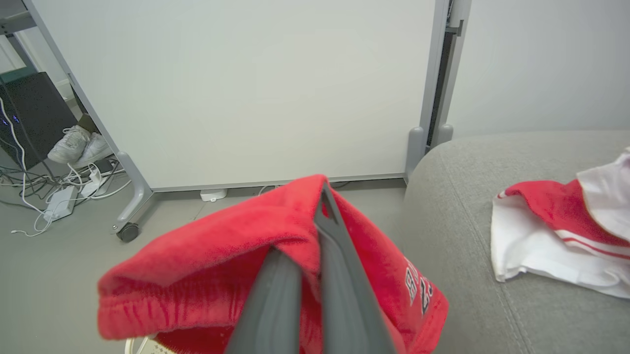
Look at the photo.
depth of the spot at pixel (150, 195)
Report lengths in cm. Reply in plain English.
It's roughly 89 cm from the lens.

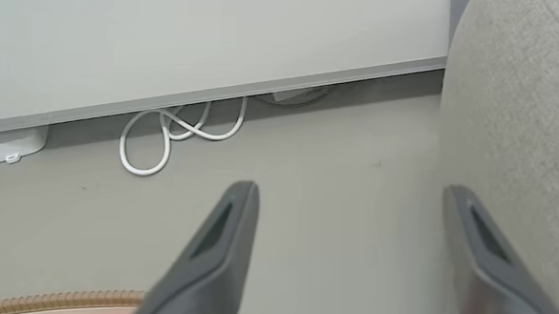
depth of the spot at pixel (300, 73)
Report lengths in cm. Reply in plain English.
It's roughly 68 cm from the lens.

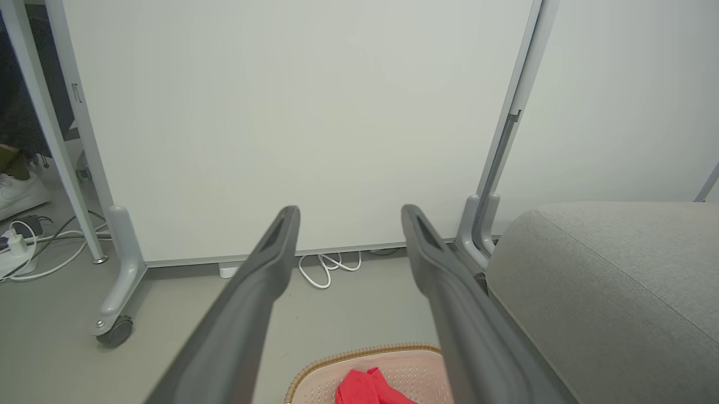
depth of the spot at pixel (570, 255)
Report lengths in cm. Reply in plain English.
It's roughly 48 cm from the lens.

